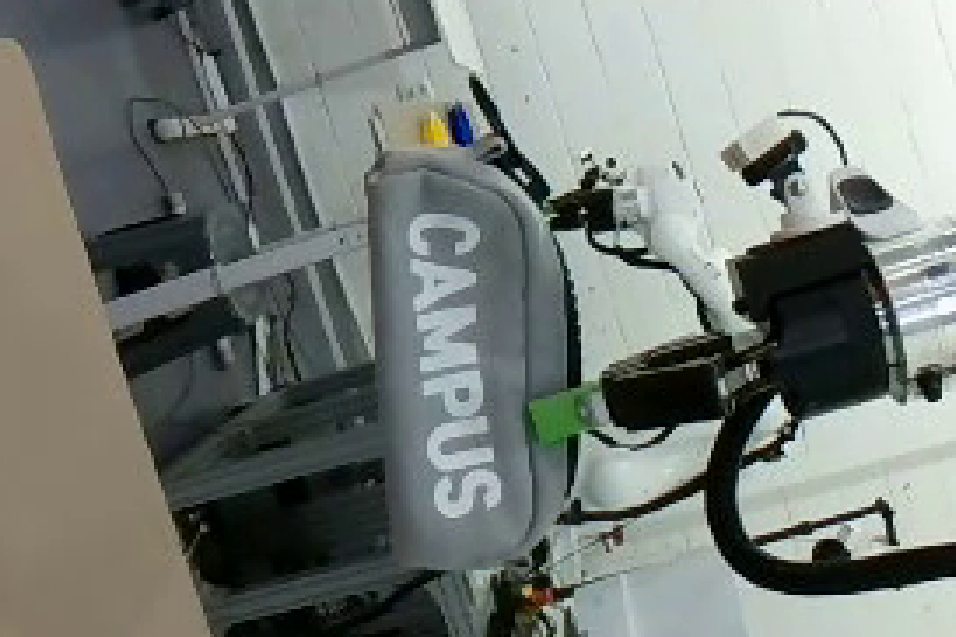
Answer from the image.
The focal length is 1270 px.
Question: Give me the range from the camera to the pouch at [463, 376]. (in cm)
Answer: Around 60.7cm

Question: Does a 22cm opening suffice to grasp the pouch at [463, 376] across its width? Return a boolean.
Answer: True

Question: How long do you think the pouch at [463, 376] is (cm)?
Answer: Around 20.4cm

